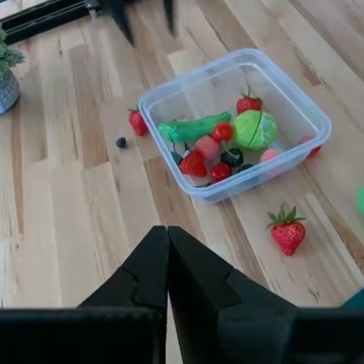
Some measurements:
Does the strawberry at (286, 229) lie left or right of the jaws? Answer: right
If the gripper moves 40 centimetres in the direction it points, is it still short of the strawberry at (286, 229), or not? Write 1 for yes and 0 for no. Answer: 0
